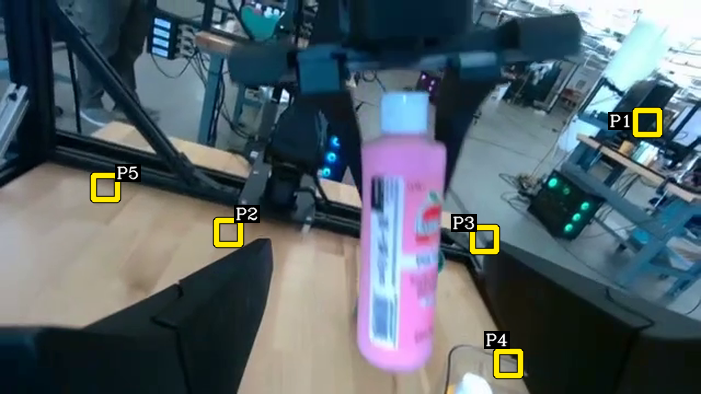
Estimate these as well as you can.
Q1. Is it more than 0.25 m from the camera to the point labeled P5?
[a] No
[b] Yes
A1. [b] Yes

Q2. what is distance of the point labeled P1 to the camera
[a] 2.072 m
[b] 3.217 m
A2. [b] 3.217 m

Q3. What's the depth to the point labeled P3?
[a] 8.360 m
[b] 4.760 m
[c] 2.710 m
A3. [c] 2.710 m

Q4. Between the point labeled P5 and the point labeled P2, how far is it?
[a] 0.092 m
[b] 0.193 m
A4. [b] 0.193 m

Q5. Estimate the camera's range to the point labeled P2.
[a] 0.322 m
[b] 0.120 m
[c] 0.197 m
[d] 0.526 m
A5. [d] 0.526 m

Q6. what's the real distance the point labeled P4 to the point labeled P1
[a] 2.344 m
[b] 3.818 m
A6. [b] 3.818 m

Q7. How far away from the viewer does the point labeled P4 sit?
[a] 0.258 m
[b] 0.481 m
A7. [b] 0.481 m

